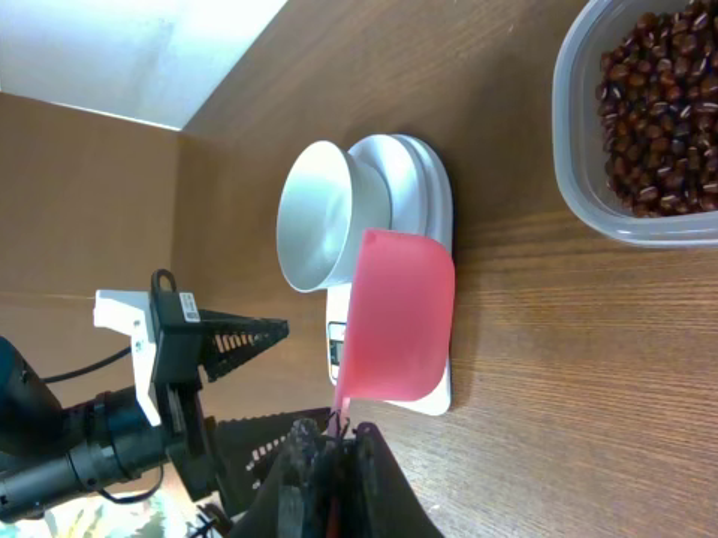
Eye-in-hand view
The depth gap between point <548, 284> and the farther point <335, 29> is 25.7 centimeters.
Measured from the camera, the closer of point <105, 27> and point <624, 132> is point <624, 132>.
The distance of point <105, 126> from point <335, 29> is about 73.5 centimeters.
